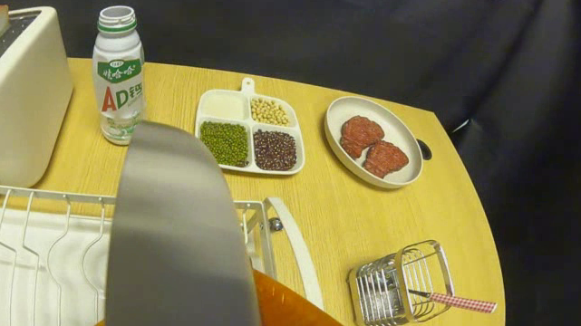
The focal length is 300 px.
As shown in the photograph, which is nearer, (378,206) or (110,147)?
(110,147)

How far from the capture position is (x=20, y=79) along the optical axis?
0.18 m

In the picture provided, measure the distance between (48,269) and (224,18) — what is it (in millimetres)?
541

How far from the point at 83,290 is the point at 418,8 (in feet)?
2.65

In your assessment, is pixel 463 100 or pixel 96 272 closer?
pixel 96 272

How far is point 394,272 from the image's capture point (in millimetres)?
294

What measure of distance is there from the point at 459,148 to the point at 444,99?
0.719 feet

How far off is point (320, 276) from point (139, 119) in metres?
0.32

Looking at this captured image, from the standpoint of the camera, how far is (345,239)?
1.271 ft

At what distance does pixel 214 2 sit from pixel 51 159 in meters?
0.41

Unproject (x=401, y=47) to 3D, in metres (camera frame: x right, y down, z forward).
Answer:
(0.281, -0.309, 0.633)

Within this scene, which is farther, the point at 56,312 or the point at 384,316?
the point at 384,316

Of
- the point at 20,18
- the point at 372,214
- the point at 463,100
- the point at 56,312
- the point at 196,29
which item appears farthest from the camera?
the point at 463,100

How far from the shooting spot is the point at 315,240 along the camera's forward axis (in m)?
0.37

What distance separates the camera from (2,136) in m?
0.17

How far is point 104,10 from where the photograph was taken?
213 mm

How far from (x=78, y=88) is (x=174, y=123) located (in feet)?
0.60

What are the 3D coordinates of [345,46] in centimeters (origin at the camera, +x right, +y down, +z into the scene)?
(13.4, -29.1, 60.8)

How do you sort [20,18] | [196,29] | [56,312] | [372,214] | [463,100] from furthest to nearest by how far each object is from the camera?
[463,100]
[196,29]
[372,214]
[20,18]
[56,312]

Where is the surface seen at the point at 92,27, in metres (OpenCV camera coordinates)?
(-0.355, -0.299, 0.411)

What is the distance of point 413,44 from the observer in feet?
2.07

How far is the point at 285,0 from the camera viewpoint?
486mm

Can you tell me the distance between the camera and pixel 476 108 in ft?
2.77
